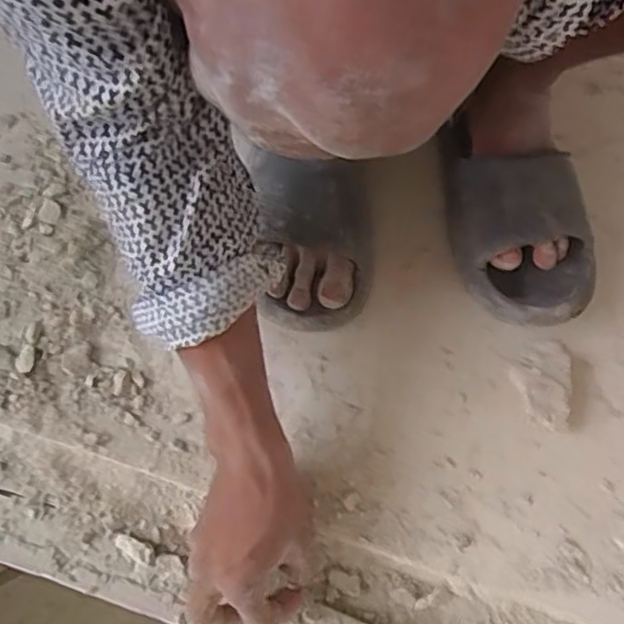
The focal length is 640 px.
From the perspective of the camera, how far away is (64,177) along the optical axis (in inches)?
24.35

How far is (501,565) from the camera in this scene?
20.09 inches

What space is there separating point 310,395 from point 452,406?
0.403ft

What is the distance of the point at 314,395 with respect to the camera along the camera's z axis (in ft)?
1.82

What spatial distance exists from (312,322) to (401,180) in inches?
6.64

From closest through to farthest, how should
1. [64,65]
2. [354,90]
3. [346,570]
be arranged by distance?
1. [354,90]
2. [64,65]
3. [346,570]

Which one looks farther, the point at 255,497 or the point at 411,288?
the point at 411,288

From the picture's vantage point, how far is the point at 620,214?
0.63 meters

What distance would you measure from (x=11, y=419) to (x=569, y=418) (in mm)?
467

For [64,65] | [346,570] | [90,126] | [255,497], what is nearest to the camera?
[64,65]

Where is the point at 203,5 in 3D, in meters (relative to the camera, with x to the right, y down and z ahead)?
(-0.034, -0.095, 0.200)

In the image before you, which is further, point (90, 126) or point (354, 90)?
point (90, 126)

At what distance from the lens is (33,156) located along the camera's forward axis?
2.065 ft

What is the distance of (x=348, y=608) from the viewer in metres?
0.55

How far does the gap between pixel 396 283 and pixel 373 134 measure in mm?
386

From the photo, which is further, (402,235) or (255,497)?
(402,235)

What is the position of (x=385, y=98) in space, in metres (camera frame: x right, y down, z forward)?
(0.022, -0.064, 0.192)

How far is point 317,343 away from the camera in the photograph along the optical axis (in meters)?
0.56

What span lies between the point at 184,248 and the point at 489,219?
0.28 meters

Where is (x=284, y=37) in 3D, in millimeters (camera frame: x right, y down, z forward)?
(-8, -77, 181)

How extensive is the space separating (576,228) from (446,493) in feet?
0.82

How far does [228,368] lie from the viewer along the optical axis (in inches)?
16.60

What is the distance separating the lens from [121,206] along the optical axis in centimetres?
38.1
